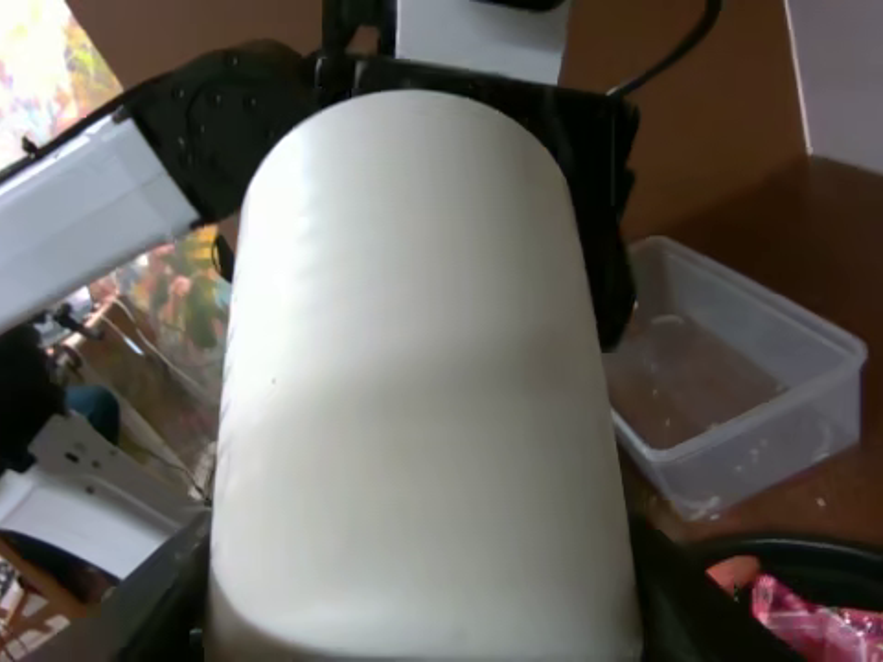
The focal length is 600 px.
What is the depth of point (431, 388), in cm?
7.6
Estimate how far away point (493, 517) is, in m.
0.07
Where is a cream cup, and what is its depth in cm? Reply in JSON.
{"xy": [411, 368], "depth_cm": 7.7}
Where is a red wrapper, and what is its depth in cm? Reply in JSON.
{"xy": [852, 616], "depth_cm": 37.8}
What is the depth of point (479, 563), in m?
0.07
